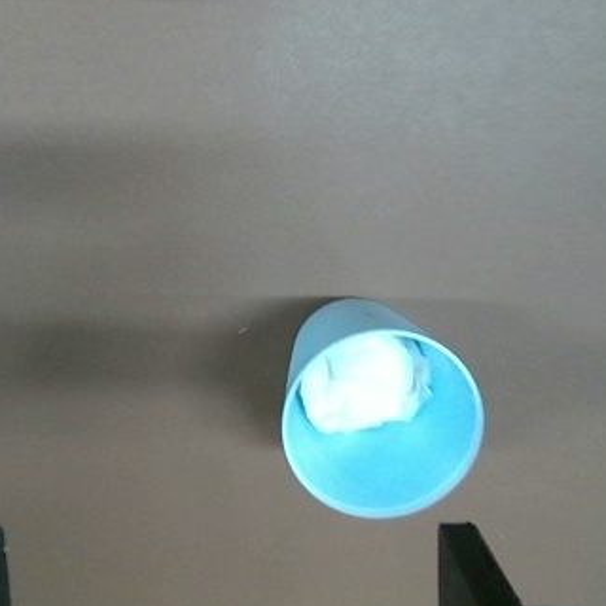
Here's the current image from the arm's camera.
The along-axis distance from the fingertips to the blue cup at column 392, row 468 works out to 142 millimeters.
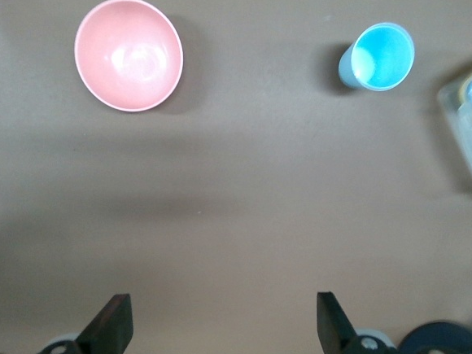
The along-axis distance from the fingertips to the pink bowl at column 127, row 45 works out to 286 millimeters.
